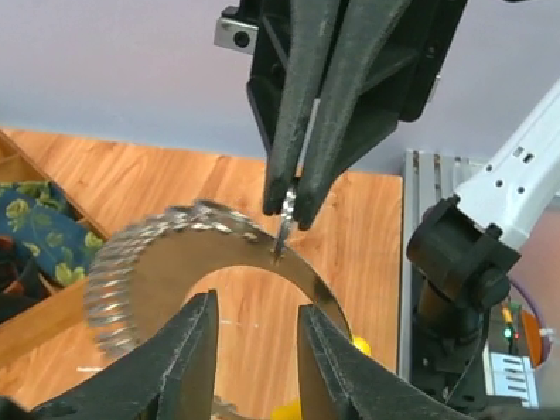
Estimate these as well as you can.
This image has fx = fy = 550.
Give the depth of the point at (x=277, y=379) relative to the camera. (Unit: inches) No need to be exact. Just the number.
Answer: 21
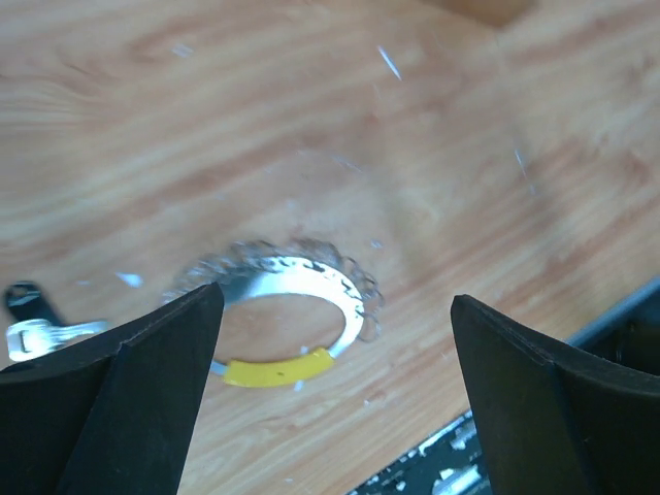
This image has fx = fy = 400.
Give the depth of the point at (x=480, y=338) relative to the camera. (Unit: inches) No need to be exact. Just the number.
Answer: 5
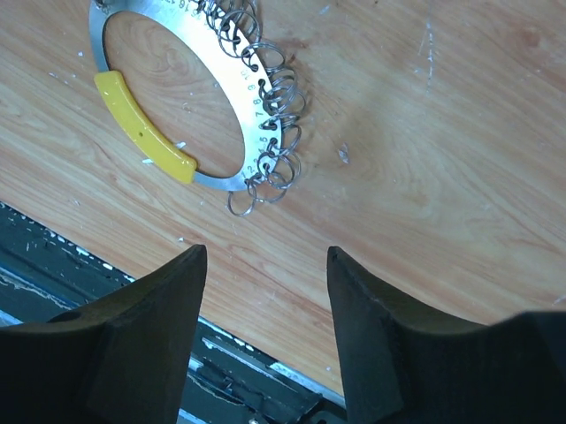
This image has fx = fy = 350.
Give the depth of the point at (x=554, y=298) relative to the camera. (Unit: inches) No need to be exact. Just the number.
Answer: 8
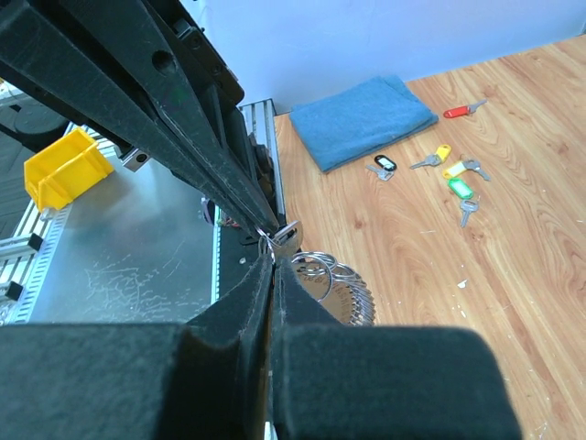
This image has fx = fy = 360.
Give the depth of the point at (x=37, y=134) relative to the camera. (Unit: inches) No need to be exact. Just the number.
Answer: 57
